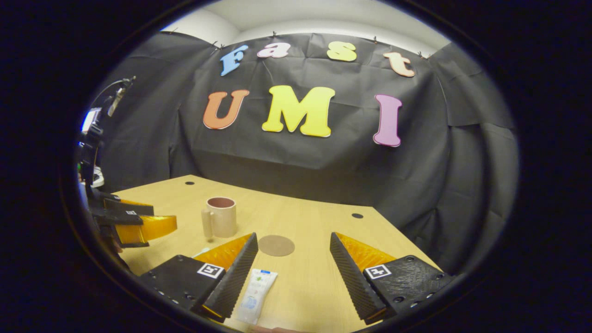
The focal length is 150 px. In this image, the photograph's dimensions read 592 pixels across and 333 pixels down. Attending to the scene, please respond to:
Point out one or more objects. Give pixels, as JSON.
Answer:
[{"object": "white toothpaste tube", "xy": [257, 294]}]

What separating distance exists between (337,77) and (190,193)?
3.424ft

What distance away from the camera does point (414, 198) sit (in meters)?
0.581

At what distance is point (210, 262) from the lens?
74mm

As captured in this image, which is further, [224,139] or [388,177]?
[224,139]

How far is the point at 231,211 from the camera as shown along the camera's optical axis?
327 millimetres

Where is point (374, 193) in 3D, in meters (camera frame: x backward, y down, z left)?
(-0.677, 0.137, -0.393)

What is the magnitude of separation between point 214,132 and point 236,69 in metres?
0.615

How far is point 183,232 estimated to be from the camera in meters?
0.282

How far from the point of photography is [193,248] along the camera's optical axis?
238mm

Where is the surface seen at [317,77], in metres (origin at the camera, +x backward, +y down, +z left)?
(-0.708, -0.623, -0.116)

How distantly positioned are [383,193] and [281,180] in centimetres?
53.2

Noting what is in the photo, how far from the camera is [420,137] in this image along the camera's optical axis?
1.805 ft

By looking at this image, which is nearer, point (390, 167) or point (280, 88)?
point (390, 167)

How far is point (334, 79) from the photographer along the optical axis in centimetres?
68.6

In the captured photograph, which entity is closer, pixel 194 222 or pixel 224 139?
pixel 194 222

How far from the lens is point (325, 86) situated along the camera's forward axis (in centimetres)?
69.8

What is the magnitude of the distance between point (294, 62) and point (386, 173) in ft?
3.151
